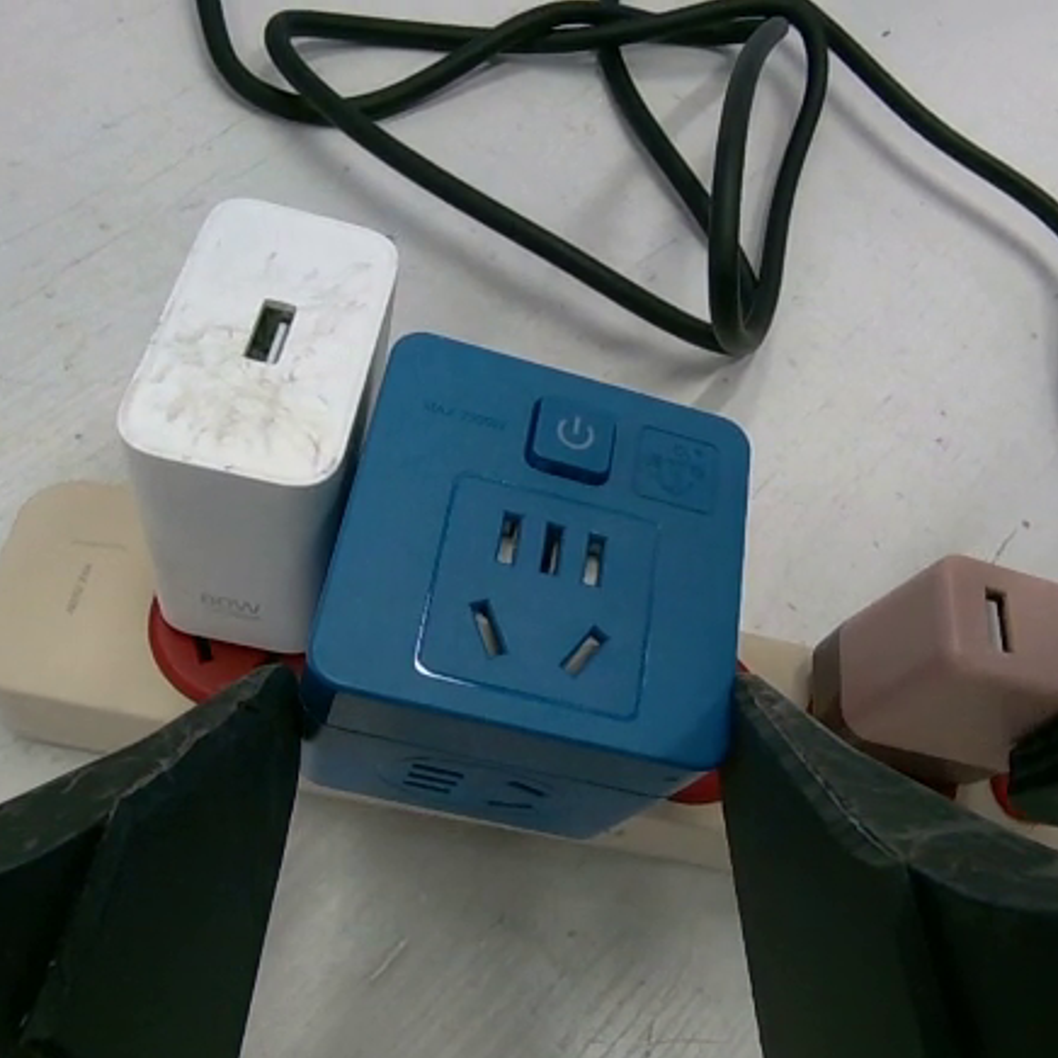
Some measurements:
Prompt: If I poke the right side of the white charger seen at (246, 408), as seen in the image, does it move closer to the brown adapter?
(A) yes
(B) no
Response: B

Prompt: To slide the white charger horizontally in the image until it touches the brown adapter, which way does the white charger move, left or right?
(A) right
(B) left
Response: A

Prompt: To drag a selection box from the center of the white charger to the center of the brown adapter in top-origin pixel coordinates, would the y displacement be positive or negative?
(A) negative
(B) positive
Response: B

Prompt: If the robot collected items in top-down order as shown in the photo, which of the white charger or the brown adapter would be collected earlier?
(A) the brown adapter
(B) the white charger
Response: B

